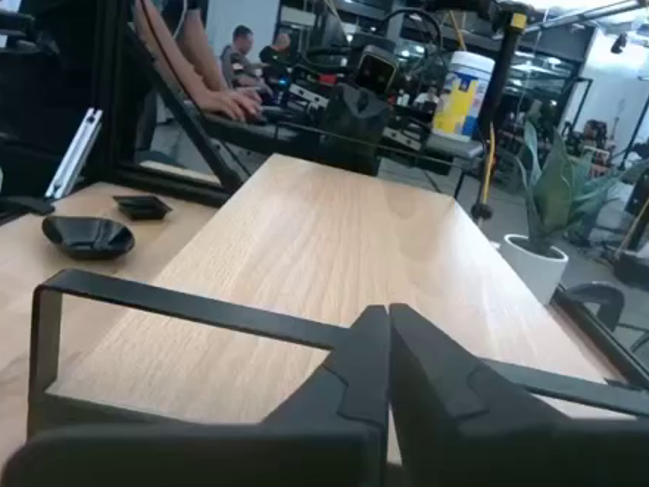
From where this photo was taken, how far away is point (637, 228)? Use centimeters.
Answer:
419.7 cm
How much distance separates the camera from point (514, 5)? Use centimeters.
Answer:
125.9 cm
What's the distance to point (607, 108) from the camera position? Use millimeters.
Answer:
4337 mm
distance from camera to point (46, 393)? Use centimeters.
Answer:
12.0 cm
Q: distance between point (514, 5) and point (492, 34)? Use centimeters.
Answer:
8.9 cm
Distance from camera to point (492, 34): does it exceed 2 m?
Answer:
No
